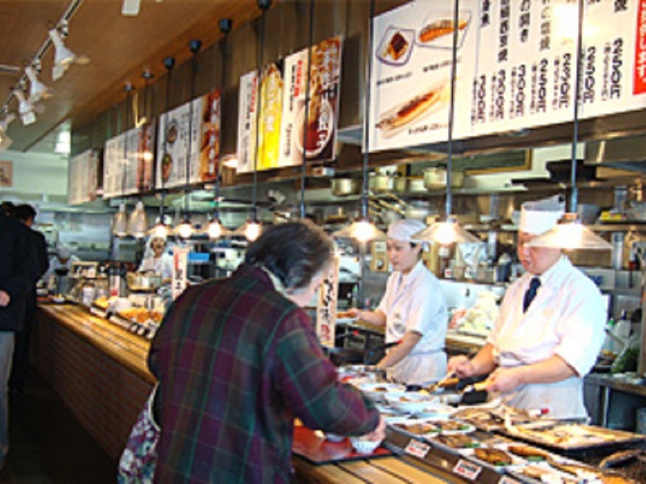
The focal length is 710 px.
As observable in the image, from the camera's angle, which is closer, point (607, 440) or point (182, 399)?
point (182, 399)

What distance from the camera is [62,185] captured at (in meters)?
17.0

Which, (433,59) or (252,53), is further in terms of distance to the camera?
(252,53)

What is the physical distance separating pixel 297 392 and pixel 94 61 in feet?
21.6

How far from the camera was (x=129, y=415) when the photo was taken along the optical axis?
4.97m

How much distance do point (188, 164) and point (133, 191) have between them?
6.60 ft

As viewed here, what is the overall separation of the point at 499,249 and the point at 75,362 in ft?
15.6

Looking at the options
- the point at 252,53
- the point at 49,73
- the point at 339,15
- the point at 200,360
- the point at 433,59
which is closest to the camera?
the point at 200,360

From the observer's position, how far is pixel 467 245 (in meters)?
8.36

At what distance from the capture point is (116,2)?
577 centimetres

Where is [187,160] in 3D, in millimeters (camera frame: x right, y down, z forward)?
(-1428, -861, 7425)

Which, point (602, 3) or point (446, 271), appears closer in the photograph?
point (602, 3)

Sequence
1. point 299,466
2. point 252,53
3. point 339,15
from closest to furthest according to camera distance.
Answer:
point 299,466 < point 339,15 < point 252,53

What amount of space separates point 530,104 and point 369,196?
18.7ft

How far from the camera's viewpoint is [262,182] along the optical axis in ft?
22.6

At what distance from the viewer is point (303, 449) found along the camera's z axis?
2.73 m

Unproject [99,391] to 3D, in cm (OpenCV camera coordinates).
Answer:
(-184, 123, 581)

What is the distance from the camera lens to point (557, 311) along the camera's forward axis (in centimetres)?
354

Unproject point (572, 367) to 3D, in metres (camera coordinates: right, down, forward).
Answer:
(1.20, 0.61, 3.40)

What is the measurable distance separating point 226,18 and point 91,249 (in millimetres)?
11950

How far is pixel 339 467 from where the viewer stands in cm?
259

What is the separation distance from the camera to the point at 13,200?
54.9 ft

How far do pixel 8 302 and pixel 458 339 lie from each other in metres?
3.95
